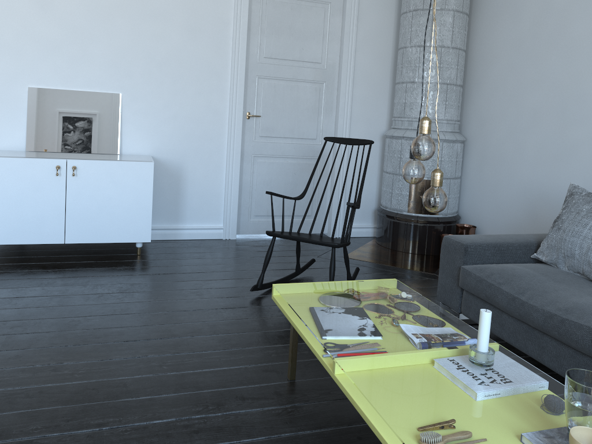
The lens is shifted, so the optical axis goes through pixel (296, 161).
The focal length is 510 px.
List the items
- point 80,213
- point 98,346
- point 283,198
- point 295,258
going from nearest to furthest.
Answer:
point 98,346, point 283,198, point 80,213, point 295,258

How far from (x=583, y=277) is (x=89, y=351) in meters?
2.47

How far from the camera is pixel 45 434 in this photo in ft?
5.64

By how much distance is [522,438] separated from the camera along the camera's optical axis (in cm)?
937

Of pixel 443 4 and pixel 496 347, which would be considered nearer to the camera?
pixel 443 4

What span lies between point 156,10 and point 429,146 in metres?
3.37

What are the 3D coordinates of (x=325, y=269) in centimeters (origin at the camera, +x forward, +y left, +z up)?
(385, -22, -82)

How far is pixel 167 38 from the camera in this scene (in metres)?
4.30

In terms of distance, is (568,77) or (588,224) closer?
(588,224)

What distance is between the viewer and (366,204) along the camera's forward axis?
5035 mm

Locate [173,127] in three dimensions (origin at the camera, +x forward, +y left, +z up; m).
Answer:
(4.38, 1.05, 0.29)

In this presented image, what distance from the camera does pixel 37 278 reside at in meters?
3.25

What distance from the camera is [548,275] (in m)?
2.65

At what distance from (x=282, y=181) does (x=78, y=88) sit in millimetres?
1931

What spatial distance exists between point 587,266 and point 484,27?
2.58 m

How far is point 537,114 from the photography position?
3.88 metres

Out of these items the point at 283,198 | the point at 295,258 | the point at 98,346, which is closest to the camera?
the point at 98,346

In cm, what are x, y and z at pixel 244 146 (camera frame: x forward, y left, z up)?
(465, 47, 13)

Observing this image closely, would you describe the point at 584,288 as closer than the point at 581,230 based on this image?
Yes

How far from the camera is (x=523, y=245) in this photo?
2.98 metres

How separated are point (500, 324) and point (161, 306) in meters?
1.84

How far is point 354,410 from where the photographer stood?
1987mm

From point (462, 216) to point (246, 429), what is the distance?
11.1 ft
